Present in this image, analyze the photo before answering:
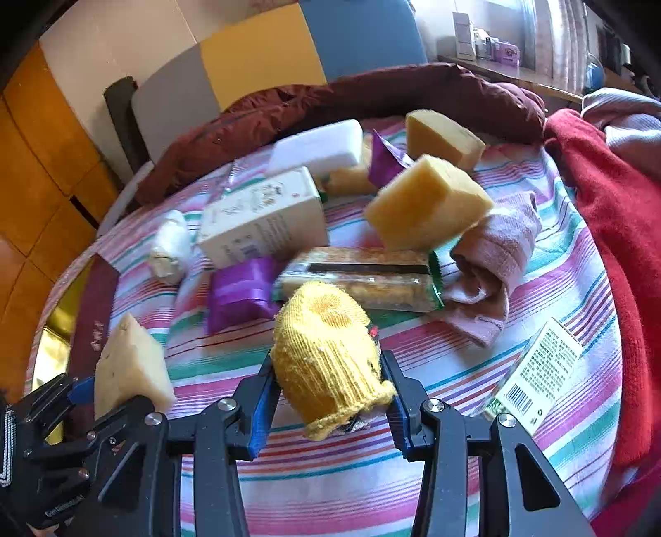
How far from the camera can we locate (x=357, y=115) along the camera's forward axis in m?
0.337

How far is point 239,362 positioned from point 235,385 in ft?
0.055

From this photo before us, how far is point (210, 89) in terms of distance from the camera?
611 millimetres

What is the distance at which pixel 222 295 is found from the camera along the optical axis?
0.166 metres

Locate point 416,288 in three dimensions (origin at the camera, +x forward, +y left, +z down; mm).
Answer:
(140, -50, 0)

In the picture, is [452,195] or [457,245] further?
[457,245]

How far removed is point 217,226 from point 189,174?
0.256 meters

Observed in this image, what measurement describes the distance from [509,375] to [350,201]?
0.198m

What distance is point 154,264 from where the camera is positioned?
0.201m

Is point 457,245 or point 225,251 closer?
point 457,245

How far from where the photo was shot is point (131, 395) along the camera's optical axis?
10.7 centimetres

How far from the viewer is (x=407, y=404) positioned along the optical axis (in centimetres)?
7.8

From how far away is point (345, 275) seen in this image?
15.3 cm

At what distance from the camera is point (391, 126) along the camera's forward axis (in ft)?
1.021

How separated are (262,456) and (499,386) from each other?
0.459ft

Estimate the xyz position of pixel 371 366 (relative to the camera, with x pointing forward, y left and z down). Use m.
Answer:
(0.088, -0.015, 0.028)

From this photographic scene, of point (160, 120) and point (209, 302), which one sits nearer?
point (209, 302)
